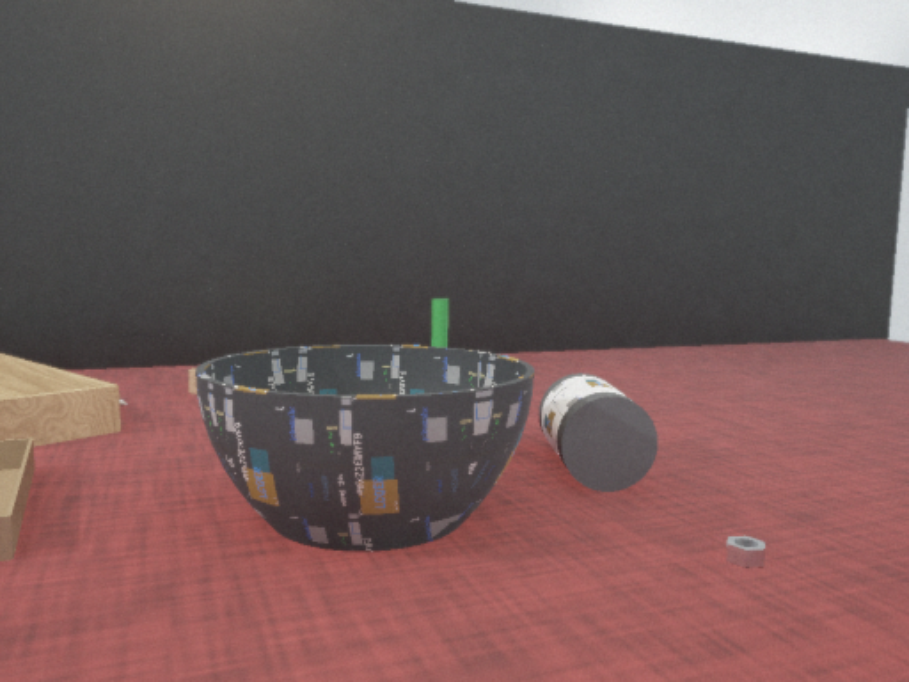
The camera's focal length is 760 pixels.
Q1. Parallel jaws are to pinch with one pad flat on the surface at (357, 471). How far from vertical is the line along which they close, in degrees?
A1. 71°

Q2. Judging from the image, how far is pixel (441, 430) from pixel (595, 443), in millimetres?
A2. 150 millimeters

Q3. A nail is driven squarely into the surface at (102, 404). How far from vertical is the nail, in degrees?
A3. 90°

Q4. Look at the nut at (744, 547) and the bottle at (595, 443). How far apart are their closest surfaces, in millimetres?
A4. 92 millimeters

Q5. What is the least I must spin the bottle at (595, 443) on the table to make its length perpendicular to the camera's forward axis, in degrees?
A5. 87°

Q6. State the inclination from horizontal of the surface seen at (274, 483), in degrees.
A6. 66°

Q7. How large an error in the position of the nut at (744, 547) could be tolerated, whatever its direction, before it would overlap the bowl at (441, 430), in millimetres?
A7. 106 millimeters

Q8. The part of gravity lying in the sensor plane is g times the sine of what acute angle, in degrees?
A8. 83°

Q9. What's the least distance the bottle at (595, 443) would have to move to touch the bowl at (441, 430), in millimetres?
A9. 38 millimeters

